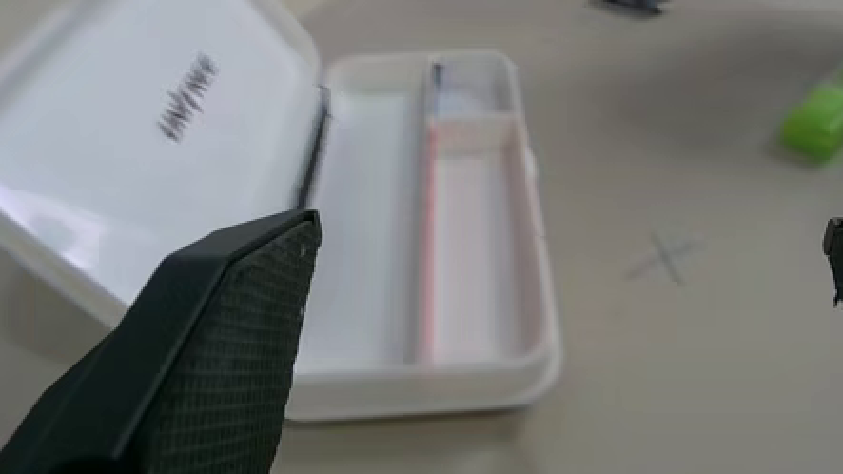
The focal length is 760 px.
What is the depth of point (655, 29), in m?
0.376
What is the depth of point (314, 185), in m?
0.266
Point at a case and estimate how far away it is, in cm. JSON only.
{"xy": [168, 113], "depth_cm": 21.8}
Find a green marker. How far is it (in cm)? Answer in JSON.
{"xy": [832, 113], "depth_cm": 30.0}
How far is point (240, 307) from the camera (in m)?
0.074
